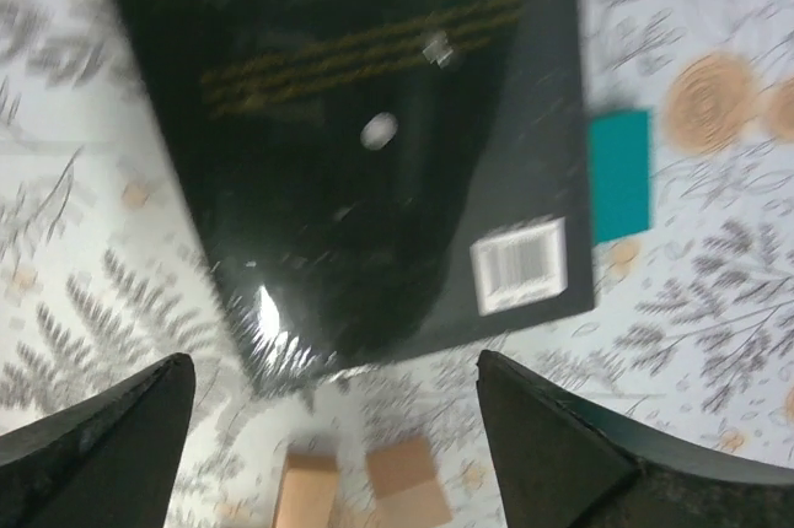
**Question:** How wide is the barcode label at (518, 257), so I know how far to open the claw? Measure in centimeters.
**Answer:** I'd put it at 3.7 cm.

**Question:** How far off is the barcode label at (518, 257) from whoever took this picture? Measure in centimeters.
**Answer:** The camera is 20.8 cm from the barcode label at (518, 257).

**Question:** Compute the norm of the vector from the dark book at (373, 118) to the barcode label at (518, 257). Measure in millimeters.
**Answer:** About 79 mm, straight-line.

